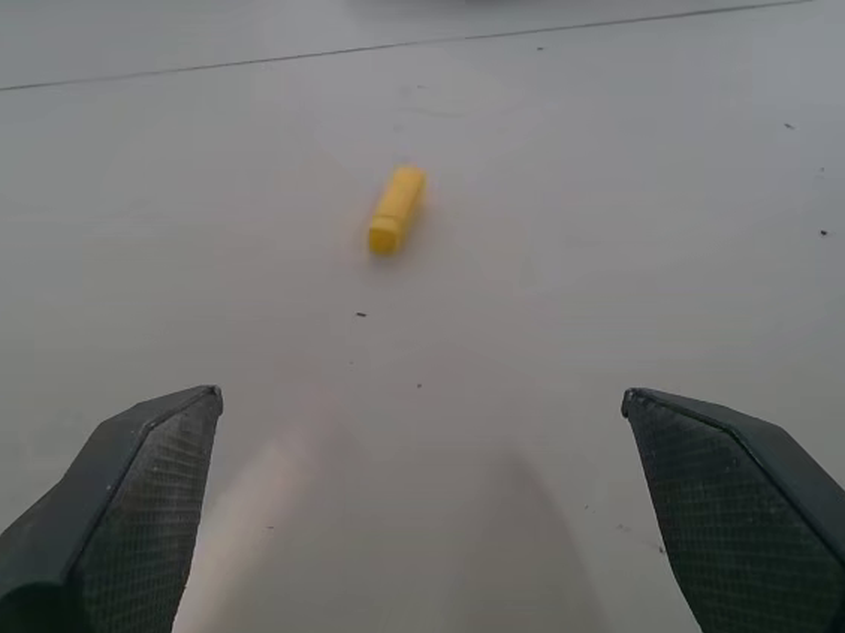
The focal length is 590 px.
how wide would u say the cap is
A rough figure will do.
Around 1cm

